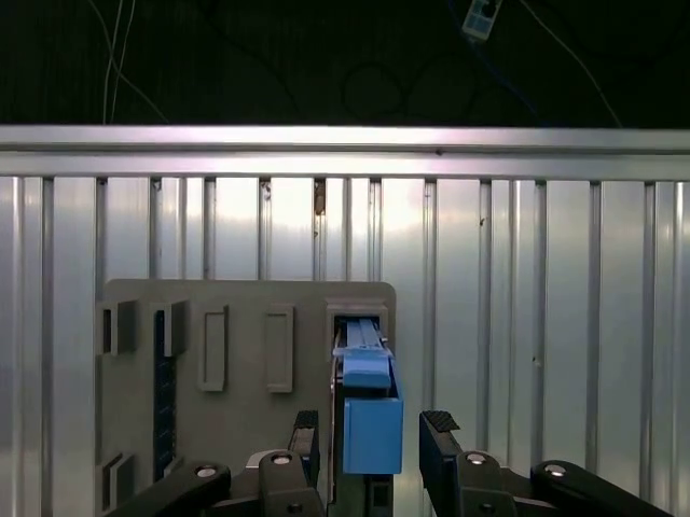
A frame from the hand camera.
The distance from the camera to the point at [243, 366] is 30 cm.
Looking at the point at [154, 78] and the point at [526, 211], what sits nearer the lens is the point at [526, 211].
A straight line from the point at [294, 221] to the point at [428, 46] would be 100 cm long.
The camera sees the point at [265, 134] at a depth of 31 cm.
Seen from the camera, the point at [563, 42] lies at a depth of 112 cm.
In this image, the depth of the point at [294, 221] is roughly 31 cm.
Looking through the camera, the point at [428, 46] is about 111 cm away.
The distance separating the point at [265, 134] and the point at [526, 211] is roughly 20 cm.
